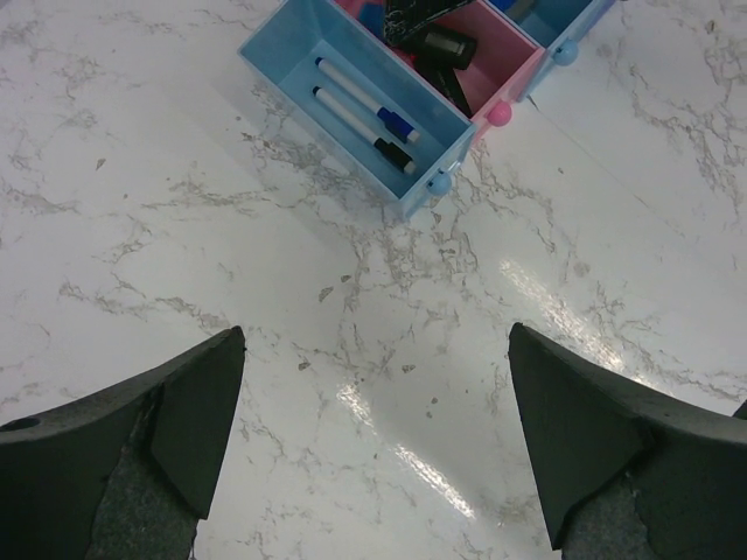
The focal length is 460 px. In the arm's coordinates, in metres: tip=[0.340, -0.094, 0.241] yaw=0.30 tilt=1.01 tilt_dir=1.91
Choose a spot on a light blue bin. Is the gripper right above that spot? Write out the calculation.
Light blue bin: at (307, 29)
Where the gripper would land: (394, 339)
Gap right in the image ≈ -0.067 m
Gap up in the image ≈ 0.250 m
Image right, in the arm's axes = (cos(yaw), sin(yaw)) = (cos(0.30), sin(0.30)) = (0.955, 0.296)
Image up, in the arm's axes = (-sin(yaw), cos(yaw)) = (-0.296, 0.955)
Move = gap right · image right + gap up · image up = -0.067 · (0.955, 0.296) + 0.250 · (-0.296, 0.955) = (-0.138, 0.219) m
Target = tip + move = (0.340, -0.094) + (-0.138, 0.219) = (0.202, 0.125) m
Distance to move = √((-0.138)² + 0.219²) = 0.259 m
Lined up (within 0.02 m)? 0.259 ≥ 0.02, so no
